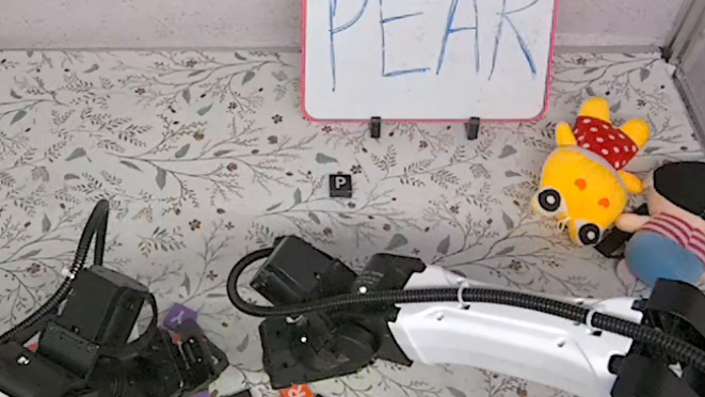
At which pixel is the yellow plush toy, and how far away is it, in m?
(589, 181), 0.997 m
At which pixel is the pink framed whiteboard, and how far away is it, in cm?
(413, 12), 108.3 cm
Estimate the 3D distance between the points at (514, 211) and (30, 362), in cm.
68.1
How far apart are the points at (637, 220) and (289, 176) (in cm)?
44.5
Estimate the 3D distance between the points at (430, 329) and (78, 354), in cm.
28.6
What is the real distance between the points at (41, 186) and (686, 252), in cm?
81.9
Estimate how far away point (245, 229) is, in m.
1.042
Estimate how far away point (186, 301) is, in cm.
96.9
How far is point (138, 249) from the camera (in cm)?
101.9
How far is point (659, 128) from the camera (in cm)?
115.0
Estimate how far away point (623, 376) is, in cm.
47.0
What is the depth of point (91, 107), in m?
1.172
